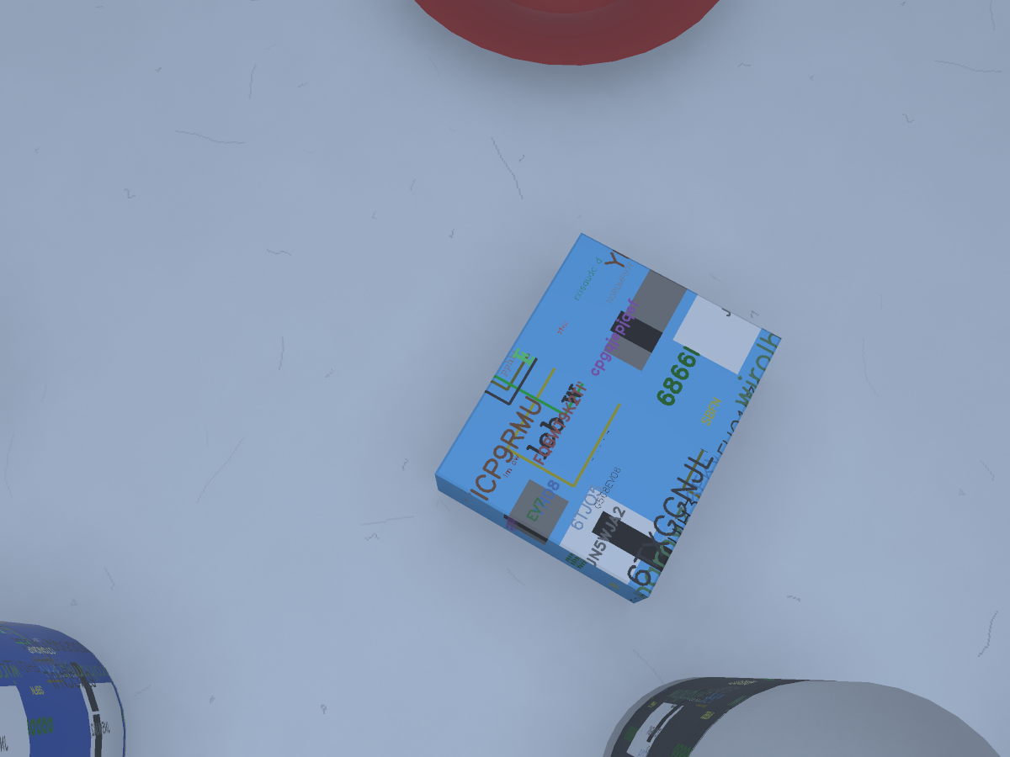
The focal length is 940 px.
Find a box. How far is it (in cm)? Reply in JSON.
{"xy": [608, 418], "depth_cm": 28.6}
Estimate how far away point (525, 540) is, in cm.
30.1
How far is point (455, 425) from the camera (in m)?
0.313
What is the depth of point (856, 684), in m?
0.175
